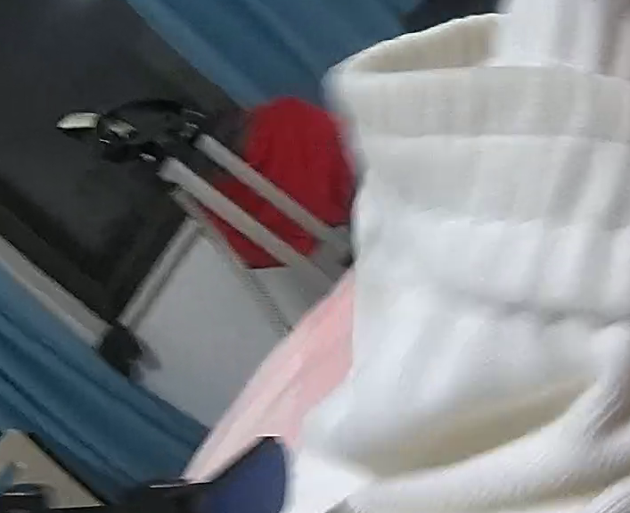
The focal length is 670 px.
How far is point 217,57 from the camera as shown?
1.658 m

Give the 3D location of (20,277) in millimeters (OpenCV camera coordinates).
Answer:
(-942, 56, 1968)

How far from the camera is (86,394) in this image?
1.804 meters

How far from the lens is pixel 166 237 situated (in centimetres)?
193.9

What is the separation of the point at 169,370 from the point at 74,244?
491mm

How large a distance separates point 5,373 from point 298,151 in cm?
111.1

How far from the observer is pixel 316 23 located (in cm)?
165.9

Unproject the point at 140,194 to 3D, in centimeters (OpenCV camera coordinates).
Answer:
(-51.8, -18.1, 191.8)

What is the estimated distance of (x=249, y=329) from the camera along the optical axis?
187.9cm

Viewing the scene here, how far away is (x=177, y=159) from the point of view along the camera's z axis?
1.401 meters

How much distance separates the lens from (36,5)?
5.893 feet

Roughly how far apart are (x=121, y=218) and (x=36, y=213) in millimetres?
301

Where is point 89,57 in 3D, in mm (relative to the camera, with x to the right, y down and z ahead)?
(-680, -576, 1829)

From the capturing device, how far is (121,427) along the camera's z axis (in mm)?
1823

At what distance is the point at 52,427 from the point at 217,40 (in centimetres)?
118.0

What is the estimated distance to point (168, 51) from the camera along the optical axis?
1.762 metres
